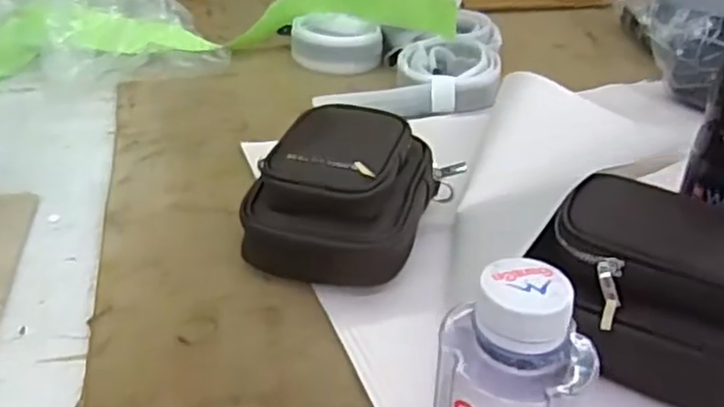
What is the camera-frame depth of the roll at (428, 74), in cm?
78.8
